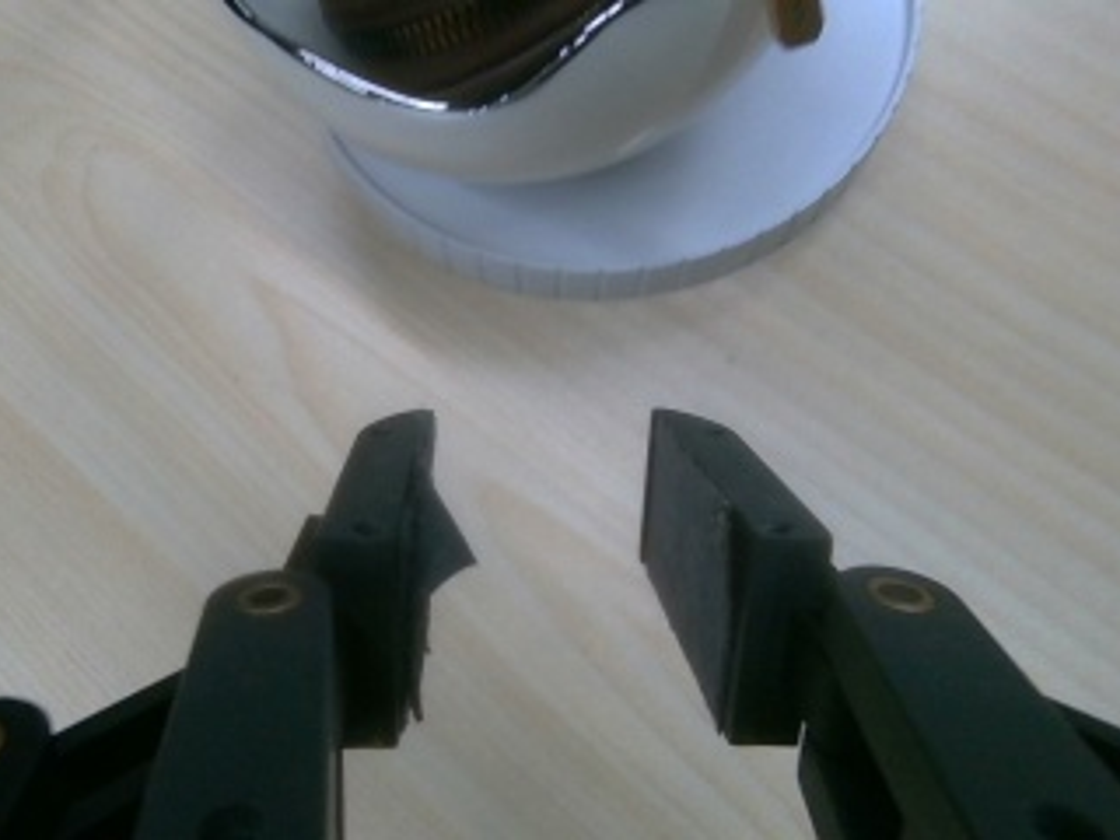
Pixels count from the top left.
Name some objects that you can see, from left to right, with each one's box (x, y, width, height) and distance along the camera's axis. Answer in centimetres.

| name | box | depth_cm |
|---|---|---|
| white ceramic bowl | [224, 0, 546, 182] | 12.8 |
| white round coaster | [332, 0, 588, 298] | 18.9 |

